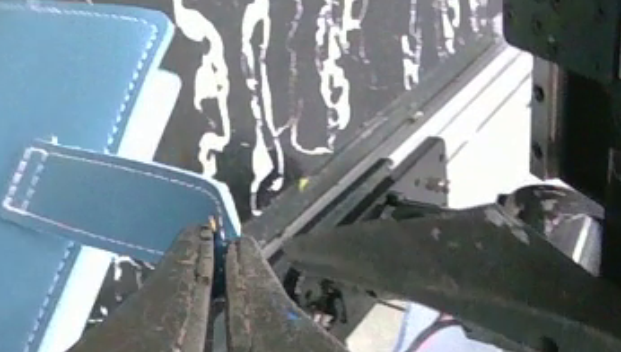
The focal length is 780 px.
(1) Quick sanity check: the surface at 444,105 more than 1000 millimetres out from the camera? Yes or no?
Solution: no
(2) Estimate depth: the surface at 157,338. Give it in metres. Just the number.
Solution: 0.09
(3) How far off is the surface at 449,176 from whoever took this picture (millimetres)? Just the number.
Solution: 603
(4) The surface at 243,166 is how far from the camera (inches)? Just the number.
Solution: 15
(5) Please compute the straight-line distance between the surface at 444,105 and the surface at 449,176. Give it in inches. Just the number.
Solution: 2
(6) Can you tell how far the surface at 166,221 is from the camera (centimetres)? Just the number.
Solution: 16
